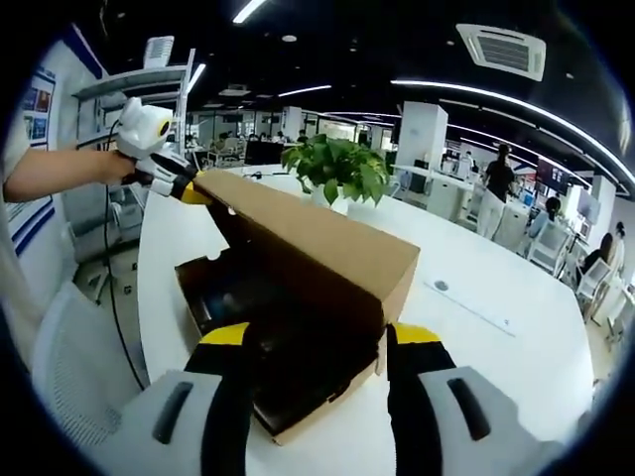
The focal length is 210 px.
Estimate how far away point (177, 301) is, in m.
0.321
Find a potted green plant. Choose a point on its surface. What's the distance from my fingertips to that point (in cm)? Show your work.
Where the fingertips would meet: at (336, 319), depth ≈ 12.8 cm
Potted green plant: at (340, 168), depth ≈ 62.1 cm
Ahead = object depth - fingertip depth = 62.1 - 12.8 = 49.3 cm
Right of the fingertips ≈ 5.7 cm
Down from the fingertips ≈ -26.0 cm
Straight-line distance = √(ahead² + right² + down²) = √(49.3² + 5.7² + (-26.0)²) = 56.0 cm
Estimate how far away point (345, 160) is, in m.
0.610
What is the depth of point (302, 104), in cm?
603.4
